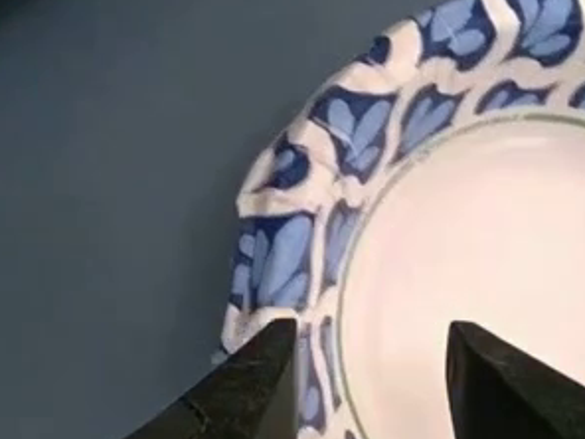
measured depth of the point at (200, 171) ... 21.5 cm.
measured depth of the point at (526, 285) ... 20.0 cm.
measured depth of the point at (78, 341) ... 19.4 cm.
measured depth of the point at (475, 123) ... 18.7 cm.
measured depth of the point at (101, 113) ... 21.2 cm.
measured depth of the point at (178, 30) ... 22.4 cm.
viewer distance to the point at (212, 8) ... 22.9 cm.
